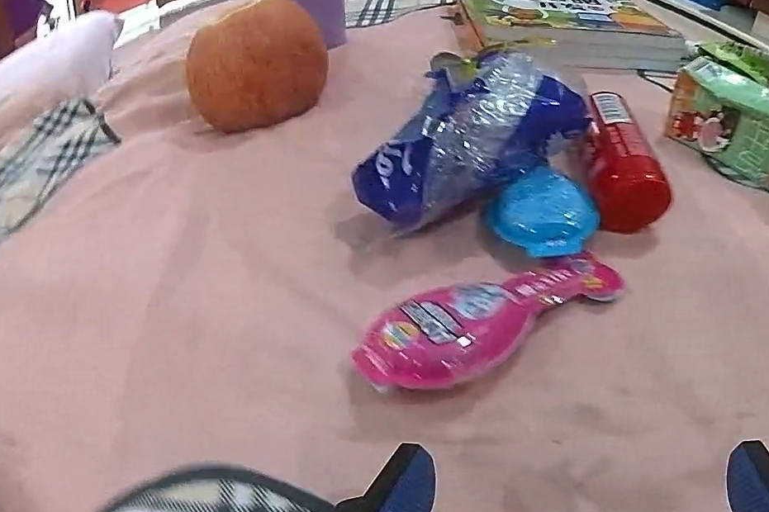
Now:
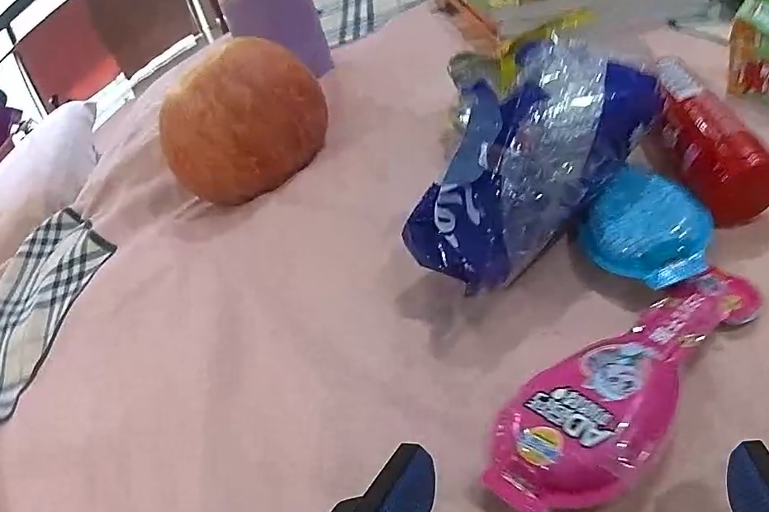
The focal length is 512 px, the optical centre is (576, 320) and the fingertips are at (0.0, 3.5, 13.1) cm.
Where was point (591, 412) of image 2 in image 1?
[446, 321]
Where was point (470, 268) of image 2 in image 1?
[393, 207]
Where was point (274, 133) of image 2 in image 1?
[278, 80]
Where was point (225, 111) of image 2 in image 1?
[245, 52]
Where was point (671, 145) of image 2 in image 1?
[588, 158]
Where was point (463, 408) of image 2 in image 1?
[357, 310]
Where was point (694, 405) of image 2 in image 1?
[538, 348]
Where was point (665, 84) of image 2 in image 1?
[597, 109]
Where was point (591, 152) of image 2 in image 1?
[509, 141]
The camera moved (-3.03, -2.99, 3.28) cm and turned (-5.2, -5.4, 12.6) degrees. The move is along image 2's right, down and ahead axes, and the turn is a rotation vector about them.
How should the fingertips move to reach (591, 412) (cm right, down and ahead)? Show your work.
Same point in image 1: (446, 321)
Lens distortion: small
Corrected for the turn = (446, 321) rotated by (5.2, 5.4, -12.6) degrees = (494, 298)
Disparity in y = 298 − 412 = -114 px
Pixels from centre = 298 − 320 = -22 px
Depth = (focal length × move down − pixels from centre × move ahead) ÷ disparity = (512 × (-2.99) − (-22) × 3.28) ÷ (-114) = (-1530.88 − (-72.16)) ÷ (-114) = -1458.72 ÷ (-114) = 12.8 cm
Right of the camera = (x − centre x) × depth ÷ focal length = (591 − 576) × 12.8 ÷ 512 = 0.4 cm
Down from the camera = (y − centre y) × depth ÷ focal length = (412 − 320) × 12.8 ÷ 512 = 2.3 cm
Offset = (right, down, depth) − fingertips = (0.4, 2.3, 12.8) − (0.0, 3.5, 13.1) = (0.4, -1.2, -0.3) cm
Between the fingers? maybe
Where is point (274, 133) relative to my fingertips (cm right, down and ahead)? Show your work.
Same point in image 1: (278, 80)
Lens distortion: too large to triangulate
Estimated depth ≈ 20.4 cm
Right of the camera ≈ -14.6 cm
Down from the camera ≈ -9.0 cm
Offset = (right, down, depth) − fingertips = (-14.6, -9.0, 20.4) − (0.0, 3.5, 13.1) = (-14.6, -12.5, 7.3) cm
Between the fingers? no
